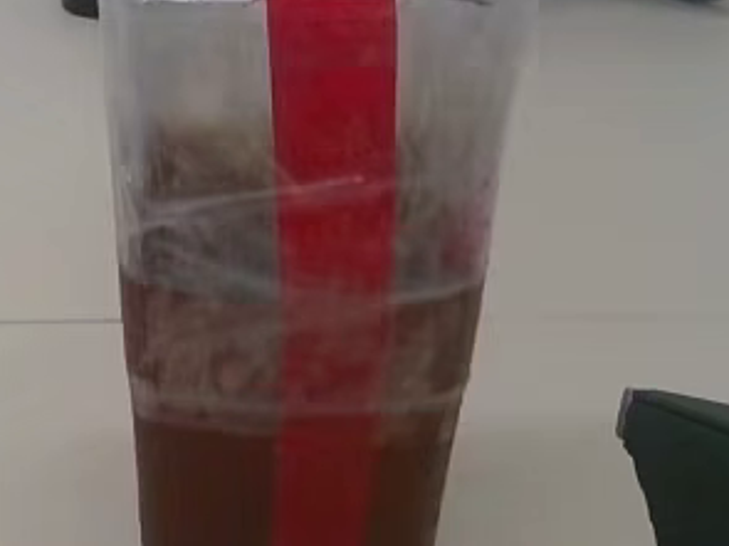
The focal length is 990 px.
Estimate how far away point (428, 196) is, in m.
0.11
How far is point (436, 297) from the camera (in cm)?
11.5
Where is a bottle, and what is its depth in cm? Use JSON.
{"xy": [317, 3], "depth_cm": 9.9}
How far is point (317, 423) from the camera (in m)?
0.12
